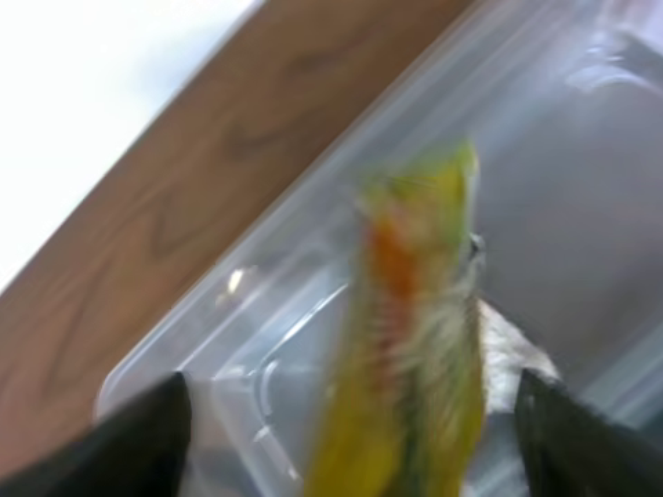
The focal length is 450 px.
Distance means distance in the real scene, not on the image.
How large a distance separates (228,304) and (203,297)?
0.022 meters

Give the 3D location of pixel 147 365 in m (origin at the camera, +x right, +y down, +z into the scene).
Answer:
(-0.127, 0.081, 0.313)

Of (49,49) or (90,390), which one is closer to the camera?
(49,49)

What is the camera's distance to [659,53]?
8.69 inches

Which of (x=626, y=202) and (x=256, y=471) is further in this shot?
(x=256, y=471)

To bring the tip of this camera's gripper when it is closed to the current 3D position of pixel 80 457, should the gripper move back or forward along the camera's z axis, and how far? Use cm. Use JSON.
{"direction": "back", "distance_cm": 3.2}

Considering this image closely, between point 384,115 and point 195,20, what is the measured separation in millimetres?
160

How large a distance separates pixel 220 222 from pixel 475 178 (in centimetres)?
17.5

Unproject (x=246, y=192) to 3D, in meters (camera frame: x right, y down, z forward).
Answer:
(-0.060, -0.039, 0.317)

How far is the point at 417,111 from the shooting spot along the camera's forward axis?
0.280 meters

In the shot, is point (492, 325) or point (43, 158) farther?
point (43, 158)

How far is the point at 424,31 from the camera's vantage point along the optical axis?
0.295 metres

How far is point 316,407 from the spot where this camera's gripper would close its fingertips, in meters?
0.171

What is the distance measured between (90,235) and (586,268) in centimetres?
35.2

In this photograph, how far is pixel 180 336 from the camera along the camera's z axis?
0.309 metres

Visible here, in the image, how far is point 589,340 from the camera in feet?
0.704

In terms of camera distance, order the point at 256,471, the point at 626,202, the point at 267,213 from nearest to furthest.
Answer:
the point at 626,202 < the point at 256,471 < the point at 267,213

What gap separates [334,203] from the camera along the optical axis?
288 millimetres

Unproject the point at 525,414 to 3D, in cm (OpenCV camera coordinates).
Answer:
(3.7, 3.1, 8.3)

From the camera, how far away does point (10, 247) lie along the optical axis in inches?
14.16

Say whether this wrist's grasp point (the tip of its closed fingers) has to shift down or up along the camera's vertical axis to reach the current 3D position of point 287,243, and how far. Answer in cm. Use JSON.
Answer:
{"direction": "up", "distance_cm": 3.8}

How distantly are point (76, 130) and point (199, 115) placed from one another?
0.087 m

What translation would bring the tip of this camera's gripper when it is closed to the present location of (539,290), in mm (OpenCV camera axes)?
(106, -12, 135)

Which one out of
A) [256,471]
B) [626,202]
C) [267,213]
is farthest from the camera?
[267,213]

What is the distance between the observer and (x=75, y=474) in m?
0.060

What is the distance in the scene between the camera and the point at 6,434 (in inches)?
13.72
